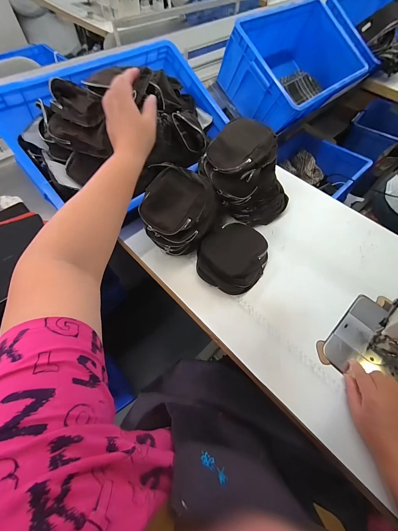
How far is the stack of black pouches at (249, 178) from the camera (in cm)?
56.8
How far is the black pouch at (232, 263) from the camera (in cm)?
53.7
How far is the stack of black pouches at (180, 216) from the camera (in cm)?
54.0
